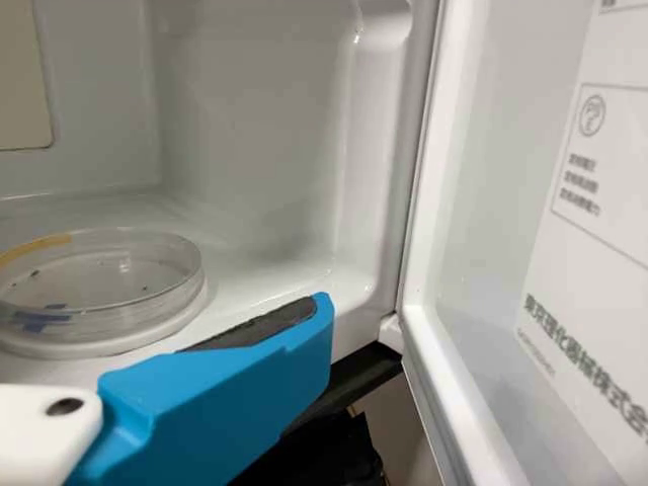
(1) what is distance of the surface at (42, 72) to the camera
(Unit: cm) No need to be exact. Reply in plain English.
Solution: The distance between the lens and the surface at (42, 72) is 30 cm.
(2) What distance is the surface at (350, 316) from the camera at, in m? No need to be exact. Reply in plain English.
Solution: The surface at (350, 316) appears at a camera distance of 0.22 m.
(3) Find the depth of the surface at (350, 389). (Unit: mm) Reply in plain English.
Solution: In camera coordinates, the surface at (350, 389) has a depth of 224 mm.
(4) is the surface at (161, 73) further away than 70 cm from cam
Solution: no
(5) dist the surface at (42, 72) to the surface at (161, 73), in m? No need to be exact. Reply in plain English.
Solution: The real-world distance between the surface at (42, 72) and the surface at (161, 73) is approximately 0.08 m.
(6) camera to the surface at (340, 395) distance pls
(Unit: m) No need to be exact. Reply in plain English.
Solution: In this image, the depth of the surface at (340, 395) is roughly 0.22 m.
